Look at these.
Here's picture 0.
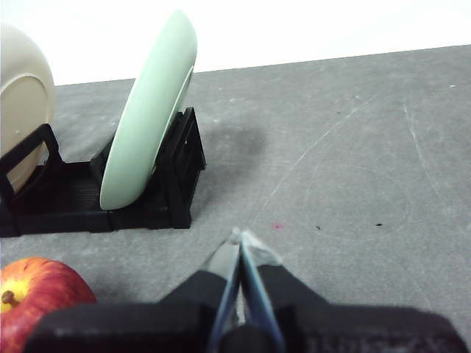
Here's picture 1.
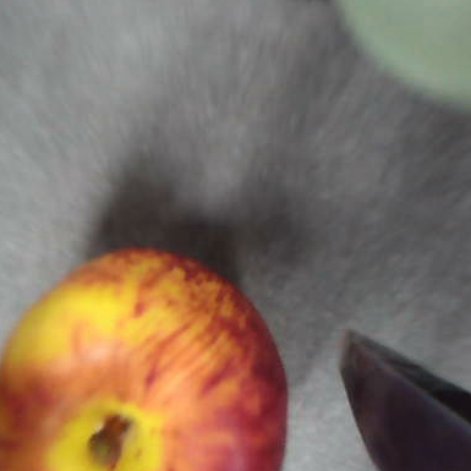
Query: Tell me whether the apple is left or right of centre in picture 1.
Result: left
